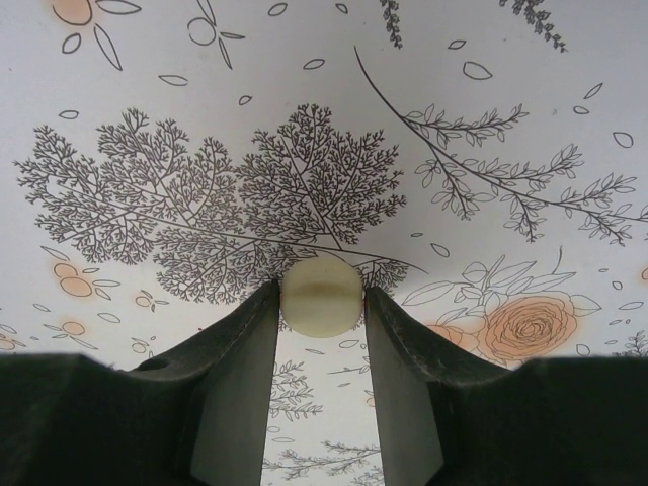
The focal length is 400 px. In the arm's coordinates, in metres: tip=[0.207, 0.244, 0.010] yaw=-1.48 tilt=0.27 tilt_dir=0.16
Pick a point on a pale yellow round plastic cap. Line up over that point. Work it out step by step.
Pale yellow round plastic cap: at (322, 286)
Going straight down, the gripper lands at: (321, 292)
Error right in the picture ≈ 0.001 m
Error up in the picture ≈ 0.011 m
Picture right, in the arm's axes = (cos(yaw), sin(yaw)) = (cos(-1.48), sin(-1.48)) = (0.091, -0.996)
Picture up, in the arm's axes = (-sin(yaw), cos(yaw)) = (0.996, 0.091)
Move = error right * picture right + error up * picture up = 0.001 * (0.091, -0.996) + 0.011 * (0.996, 0.091) = (0.011, 0.000) m
Goal = tip + move = (0.207, 0.244) + (0.011, 0.000) = (0.218, 0.244) m
Length of the move = sqrt(0.011^2 + 0.000^2) = 0.011 m
Already lined up (within 0.02 m)? 0.011 < 0.02, so yes
